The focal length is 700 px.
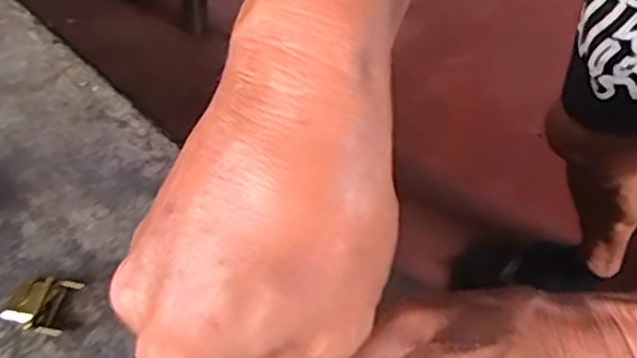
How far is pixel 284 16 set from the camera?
0.175 m

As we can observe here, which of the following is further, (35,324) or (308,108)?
(35,324)

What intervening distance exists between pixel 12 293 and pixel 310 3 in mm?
211

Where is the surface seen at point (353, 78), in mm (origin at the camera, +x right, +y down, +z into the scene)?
(9, -24, 170)

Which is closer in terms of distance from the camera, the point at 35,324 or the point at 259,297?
the point at 259,297

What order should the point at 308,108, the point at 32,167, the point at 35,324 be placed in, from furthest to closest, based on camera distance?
the point at 32,167 → the point at 35,324 → the point at 308,108

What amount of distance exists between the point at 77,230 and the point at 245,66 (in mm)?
178

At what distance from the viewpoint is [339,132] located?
169mm

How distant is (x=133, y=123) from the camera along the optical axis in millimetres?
354

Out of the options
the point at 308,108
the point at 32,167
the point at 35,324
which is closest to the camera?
the point at 308,108

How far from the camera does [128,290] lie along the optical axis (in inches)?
7.68

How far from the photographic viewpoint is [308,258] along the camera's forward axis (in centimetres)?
17.2

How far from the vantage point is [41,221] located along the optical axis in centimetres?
32.8

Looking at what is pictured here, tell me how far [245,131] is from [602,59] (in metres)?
0.490

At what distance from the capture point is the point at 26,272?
1.039 feet

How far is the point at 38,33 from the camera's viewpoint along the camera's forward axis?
388 mm

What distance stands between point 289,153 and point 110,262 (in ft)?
0.585

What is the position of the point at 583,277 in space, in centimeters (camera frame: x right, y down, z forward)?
(40.9, 15.3, 106.8)

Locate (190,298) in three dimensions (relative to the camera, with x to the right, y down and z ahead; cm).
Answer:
(-3.2, 3.0, 17.6)

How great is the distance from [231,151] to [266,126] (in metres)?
0.011

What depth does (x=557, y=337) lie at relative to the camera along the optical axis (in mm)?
221
